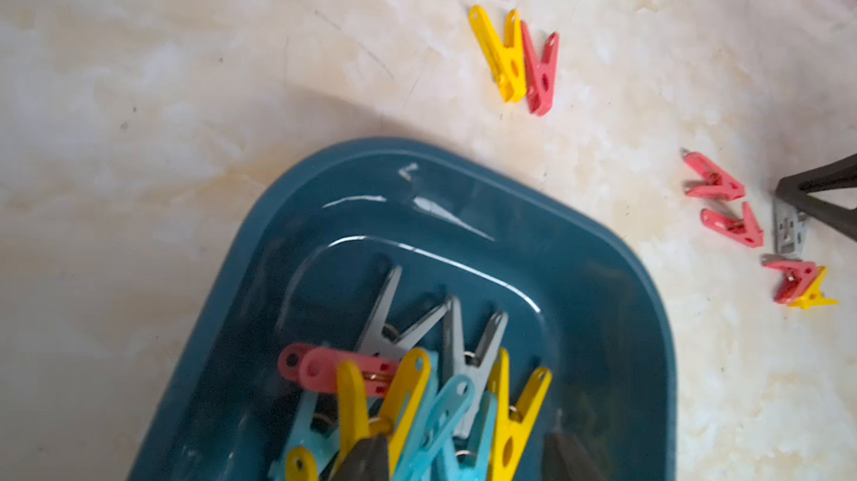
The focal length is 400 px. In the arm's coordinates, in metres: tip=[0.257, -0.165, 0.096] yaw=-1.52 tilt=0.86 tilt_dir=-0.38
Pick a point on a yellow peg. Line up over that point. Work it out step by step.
Yellow peg: pixel (299, 460)
Going straight down, the gripper lands at: (402, 426)
Offset right in the picture ~ -0.030 m
Offset up in the picture ~ -0.011 m
Picture right, in the arm's axes = (cos(yaw), sin(yaw)) = (cos(-1.52), sin(-1.52)) = (0.051, -0.999)
Picture up, in the arm's axes = (-sin(yaw), cos(yaw)) = (0.999, 0.051)
Move = offset right * picture right + offset up * picture up = -0.030 * (0.051, -0.999) + (-0.011) * (0.999, 0.051) = (-0.013, 0.029) m
Target = tip + move = (0.257, -0.165) + (-0.013, 0.029) = (0.244, -0.136) m
Distance to move = sqrt((-0.013)**2 + 0.029**2) = 0.032 m
Lined up before the move (within 0.02 m)? 0.032 >= 0.02, so no
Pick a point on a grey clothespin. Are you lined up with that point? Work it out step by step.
Grey clothespin: pixel (375, 343)
Going straight down, the gripper lands at: (402, 426)
Offset right in the picture ~ -0.005 m
Offset up in the picture ~ 0.025 m
Picture right, in the arm's axes = (cos(yaw), sin(yaw)) = (cos(-1.52), sin(-1.52)) = (0.051, -0.999)
Picture up, in the arm's axes = (-sin(yaw), cos(yaw)) = (0.999, 0.051)
Move = offset right * picture right + offset up * picture up = -0.005 * (0.051, -0.999) + 0.025 * (0.999, 0.051) = (0.025, 0.006) m
Target = tip + move = (0.257, -0.165) + (0.025, 0.006) = (0.282, -0.159) m
Distance to move = sqrt(0.025**2 + 0.006**2) = 0.026 m
Lined up (within 0.02 m)? 0.026 >= 0.02, so no
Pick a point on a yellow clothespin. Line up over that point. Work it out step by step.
Yellow clothespin: pixel (514, 418)
Going straight down, the gripper lands at: (402, 426)
Offset right in the picture ~ 0.064 m
Offset up in the picture ~ -0.004 m
Picture right, in the arm's axes = (cos(yaw), sin(yaw)) = (cos(-1.52), sin(-1.52)) = (0.051, -0.999)
Picture up, in the arm's axes = (-sin(yaw), cos(yaw)) = (0.999, 0.051)
Move = offset right * picture right + offset up * picture up = 0.064 * (0.051, -0.999) + (-0.004) * (0.999, 0.051) = (-0.001, -0.064) m
Target = tip + move = (0.257, -0.165) + (-0.001, -0.064) = (0.256, -0.229) m
Distance to move = sqrt((-0.001)**2 + (-0.064)**2) = 0.064 m
Lined up before the move (within 0.02 m)? 0.064 >= 0.02, so no
